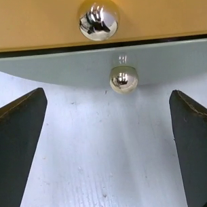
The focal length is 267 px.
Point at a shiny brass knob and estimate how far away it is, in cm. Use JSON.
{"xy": [98, 19], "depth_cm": 11.6}
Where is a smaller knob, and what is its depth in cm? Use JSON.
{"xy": [124, 79], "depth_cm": 17.5}
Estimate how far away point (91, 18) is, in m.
0.116
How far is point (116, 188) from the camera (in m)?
0.229
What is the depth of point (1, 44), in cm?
15.8
